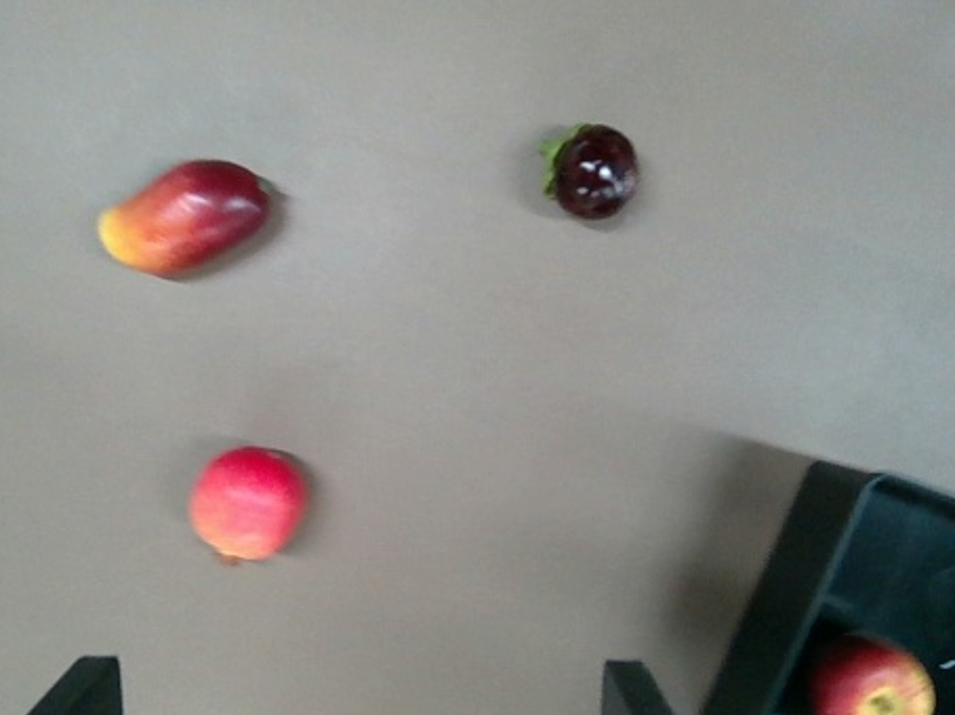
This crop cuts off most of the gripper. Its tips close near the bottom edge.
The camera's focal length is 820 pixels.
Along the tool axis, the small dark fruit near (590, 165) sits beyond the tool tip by 38.3cm.
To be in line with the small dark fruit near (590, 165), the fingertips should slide 12.5cm to the right.
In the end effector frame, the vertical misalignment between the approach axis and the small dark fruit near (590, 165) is 17.8cm up.
